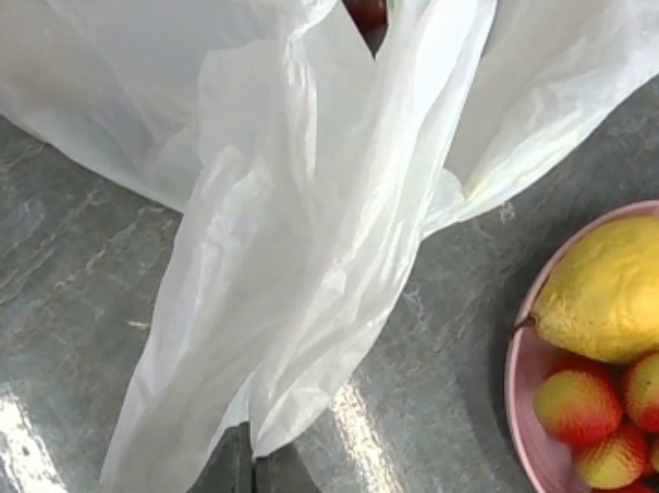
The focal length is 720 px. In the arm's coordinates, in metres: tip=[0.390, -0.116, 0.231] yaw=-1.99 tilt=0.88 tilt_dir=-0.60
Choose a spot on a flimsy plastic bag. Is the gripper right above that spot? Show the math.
Flimsy plastic bag: pixel (291, 183)
Spot straight below the gripper: (171, 379)
Gap right in the image ≈ 0.007 m
Gap up in the image ≈ 0.053 m
Image right, in the arm's axes = (cos(yaw), sin(yaw)) = (cos(-1.99), sin(-1.99)) = (-0.407, -0.913)
Image up, in the arm's axes = (-sin(yaw), cos(yaw)) = (0.913, -0.407)
Move = gap right · image right + gap up · image up = 0.007 · (-0.407, -0.913) + 0.053 · (0.913, -0.407) = (0.046, -0.028) m
New position = tip + move = (0.390, -0.116) + (0.046, -0.028) = (0.436, -0.144) m
Length of the move = √(0.046² + (-0.028)²) = 0.054 m
Lined up (within 0.02 m)? 0.054 ≥ 0.02, so no
